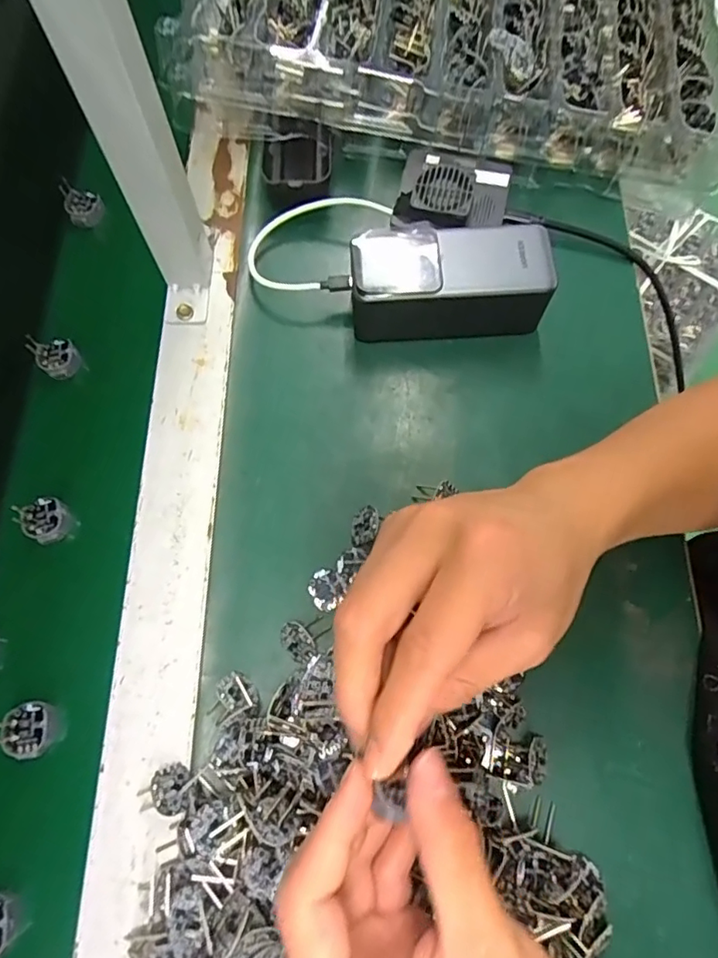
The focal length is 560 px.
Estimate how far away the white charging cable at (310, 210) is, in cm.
40.9
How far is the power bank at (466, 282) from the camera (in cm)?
38.5
